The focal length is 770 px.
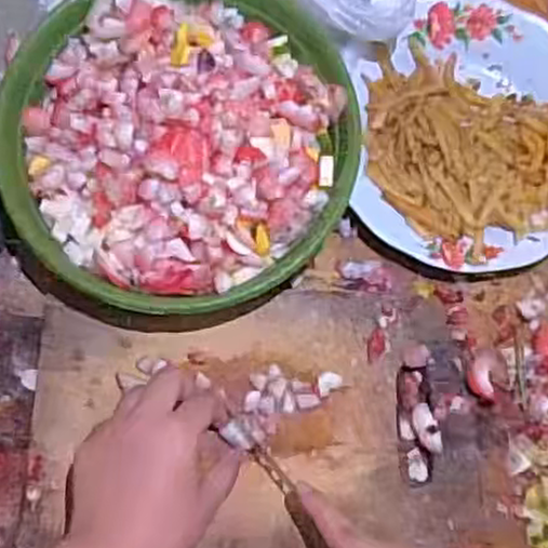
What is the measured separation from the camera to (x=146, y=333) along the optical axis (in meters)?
0.544

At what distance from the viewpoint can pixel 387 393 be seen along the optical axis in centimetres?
54.3

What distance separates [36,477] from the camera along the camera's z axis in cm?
51.7

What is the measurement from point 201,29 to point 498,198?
0.245 meters

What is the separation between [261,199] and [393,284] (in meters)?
0.134

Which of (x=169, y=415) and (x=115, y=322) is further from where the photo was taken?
(x=115, y=322)

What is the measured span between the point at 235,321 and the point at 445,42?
10.80 inches

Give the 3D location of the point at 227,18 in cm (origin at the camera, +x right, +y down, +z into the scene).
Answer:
(-3.4, -18.8, 55.3)

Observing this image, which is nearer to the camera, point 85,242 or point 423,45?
point 85,242

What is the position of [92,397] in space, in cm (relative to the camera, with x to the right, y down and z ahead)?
(-12.4, 8.3, 53.1)

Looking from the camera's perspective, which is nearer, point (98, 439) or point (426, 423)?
point (98, 439)

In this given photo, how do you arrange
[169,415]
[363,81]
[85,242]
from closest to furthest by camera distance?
1. [169,415]
2. [85,242]
3. [363,81]

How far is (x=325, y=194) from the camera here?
519 mm

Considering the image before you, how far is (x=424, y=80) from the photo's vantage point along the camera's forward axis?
1.937ft

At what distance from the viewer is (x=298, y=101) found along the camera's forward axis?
52.0cm

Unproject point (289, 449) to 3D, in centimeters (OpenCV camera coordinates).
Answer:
(1.0, 11.6, 53.2)

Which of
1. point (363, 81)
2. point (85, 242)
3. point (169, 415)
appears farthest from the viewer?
point (363, 81)

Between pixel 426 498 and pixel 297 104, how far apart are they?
0.904 feet

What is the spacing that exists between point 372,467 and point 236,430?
94 mm

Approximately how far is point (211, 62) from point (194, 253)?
0.136 meters

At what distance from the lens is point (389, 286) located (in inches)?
22.62

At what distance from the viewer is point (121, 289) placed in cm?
49.7

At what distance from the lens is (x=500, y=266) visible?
1.808 ft
